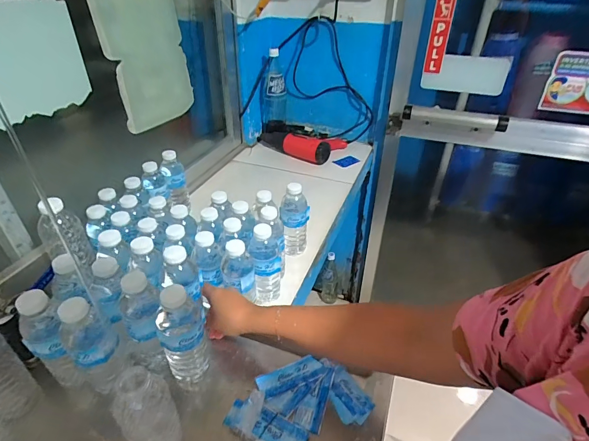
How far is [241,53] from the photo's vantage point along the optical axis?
1.109 meters

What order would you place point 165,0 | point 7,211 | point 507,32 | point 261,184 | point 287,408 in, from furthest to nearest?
point 507,32, point 261,184, point 165,0, point 7,211, point 287,408

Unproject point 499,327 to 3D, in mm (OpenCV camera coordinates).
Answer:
(169, 88, 293)

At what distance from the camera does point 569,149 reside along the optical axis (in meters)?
1.063

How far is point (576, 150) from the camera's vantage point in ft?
3.474

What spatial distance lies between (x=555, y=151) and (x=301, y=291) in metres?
0.912

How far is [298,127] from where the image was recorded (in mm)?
1345

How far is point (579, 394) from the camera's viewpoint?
204 millimetres

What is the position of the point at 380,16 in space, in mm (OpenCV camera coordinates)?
(272, -647, 1122)

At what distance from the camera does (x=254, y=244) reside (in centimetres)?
68.1

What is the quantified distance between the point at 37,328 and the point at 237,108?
0.908 metres

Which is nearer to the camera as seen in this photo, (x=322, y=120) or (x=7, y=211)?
(x=7, y=211)

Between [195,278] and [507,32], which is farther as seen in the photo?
[507,32]

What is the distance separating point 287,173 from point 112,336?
74.9 centimetres

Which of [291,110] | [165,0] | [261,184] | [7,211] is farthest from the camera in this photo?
[291,110]

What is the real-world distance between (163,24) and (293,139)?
1.529ft

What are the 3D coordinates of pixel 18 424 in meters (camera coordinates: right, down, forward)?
(-0.375, 0.277, 0.482)

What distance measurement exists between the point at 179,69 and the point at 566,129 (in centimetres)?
109.0

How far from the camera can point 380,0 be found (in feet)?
3.380

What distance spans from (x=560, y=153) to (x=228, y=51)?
1.061 m

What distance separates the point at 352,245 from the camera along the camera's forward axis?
1.571 metres

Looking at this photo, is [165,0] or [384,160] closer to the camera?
[165,0]

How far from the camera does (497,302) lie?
30.3 centimetres
